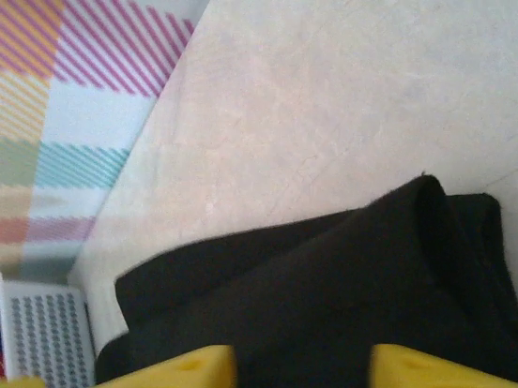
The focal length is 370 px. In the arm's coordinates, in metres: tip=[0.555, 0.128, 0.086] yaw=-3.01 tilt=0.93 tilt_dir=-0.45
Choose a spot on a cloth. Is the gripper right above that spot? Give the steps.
Cloth: at (405, 269)
Spot straight below the gripper: (410, 327)
Gap right in the image ~ 0.000 m
Gap up in the image ~ 0.020 m
Image right, in the arm's axes = (cos(yaw), sin(yaw)) = (cos(-3.01), sin(-3.01)) = (-0.991, -0.131)
Image up, in the arm's axes = (-sin(yaw), cos(yaw)) = (0.131, -0.991)
Move = gap right * image right + gap up * image up = 0.000 * (-0.991, -0.131) + 0.020 * (0.131, -0.991) = (0.003, -0.020) m
New position = tip + move = (0.555, 0.128) + (0.003, -0.020) = (0.558, 0.108) m
Length of the move = sqrt(0.003**2 + (-0.020)**2) = 0.02022 m
Lined up (within 0.02 m)? 0.02022 >= 0.02, so no
